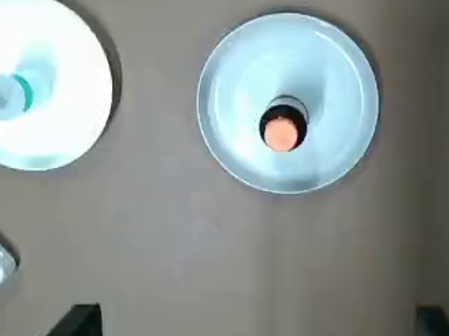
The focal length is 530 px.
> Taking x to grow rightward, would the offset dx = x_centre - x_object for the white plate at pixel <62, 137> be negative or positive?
positive
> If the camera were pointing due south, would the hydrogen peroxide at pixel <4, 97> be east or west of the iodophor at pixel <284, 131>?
east
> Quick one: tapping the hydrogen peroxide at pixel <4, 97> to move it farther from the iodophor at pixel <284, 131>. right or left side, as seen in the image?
right
